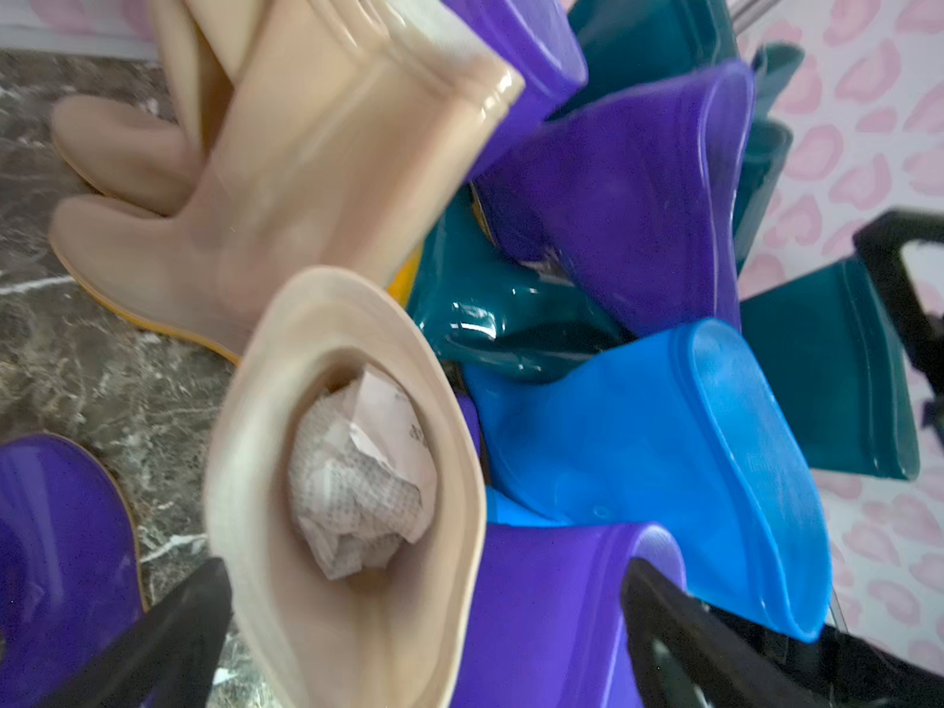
1. The purple rain boot at pixel (610, 195): which way does the beige rain boot at pixel (374, 94) have to move to get there, right or left?
A) left
B) right
B
2. Along the gripper's pointing axis, does a displacement of 27 cm bring the fingertips beyond the plane level with the purple rain boot at pixel (610, 195)?
A) Yes
B) No
A
3. Which vertical direction in the image takes the gripper away from the purple rain boot at pixel (610, 195), down or up?
A) up
B) down
B
